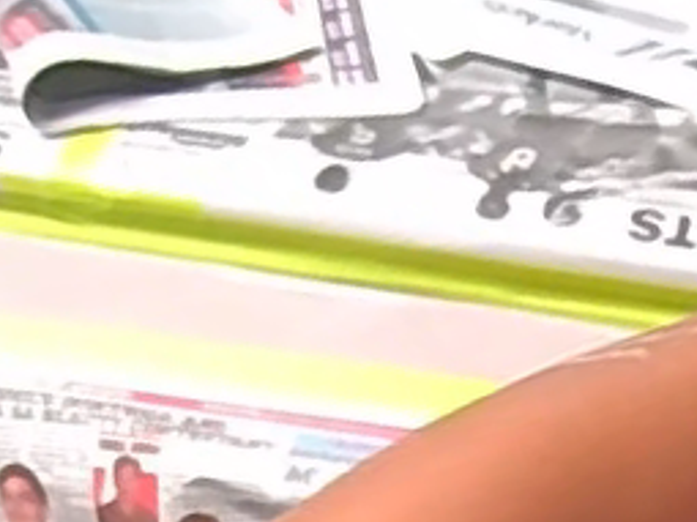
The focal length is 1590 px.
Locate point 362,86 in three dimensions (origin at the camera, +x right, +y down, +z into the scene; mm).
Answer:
(6, -76, 692)

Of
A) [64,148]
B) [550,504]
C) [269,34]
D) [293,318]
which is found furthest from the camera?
[269,34]

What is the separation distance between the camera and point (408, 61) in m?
0.709

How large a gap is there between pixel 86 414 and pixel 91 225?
0.275ft

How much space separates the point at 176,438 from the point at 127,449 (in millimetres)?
18

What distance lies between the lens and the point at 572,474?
268 mm

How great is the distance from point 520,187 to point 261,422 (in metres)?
0.136

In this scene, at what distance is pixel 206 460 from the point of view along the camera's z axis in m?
0.570

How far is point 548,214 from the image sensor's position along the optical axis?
1.966 feet

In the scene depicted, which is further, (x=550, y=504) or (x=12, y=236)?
(x=12, y=236)

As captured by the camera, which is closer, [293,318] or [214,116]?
[293,318]

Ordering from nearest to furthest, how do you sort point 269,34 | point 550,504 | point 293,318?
point 550,504 → point 293,318 → point 269,34

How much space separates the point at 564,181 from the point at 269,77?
157mm

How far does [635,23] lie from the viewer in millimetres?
727

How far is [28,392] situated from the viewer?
0.600 m

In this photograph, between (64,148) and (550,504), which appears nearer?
(550,504)

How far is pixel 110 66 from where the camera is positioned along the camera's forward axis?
2.240 feet

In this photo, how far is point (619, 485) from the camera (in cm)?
27.3

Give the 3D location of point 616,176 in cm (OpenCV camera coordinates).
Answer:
(10.3, -3.2, 61.0)

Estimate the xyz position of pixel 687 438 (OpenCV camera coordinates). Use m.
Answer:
(0.060, 0.032, 0.282)

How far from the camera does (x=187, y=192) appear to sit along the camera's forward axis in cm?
63.4

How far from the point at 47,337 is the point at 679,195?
0.246 m

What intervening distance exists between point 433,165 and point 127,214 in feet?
0.405
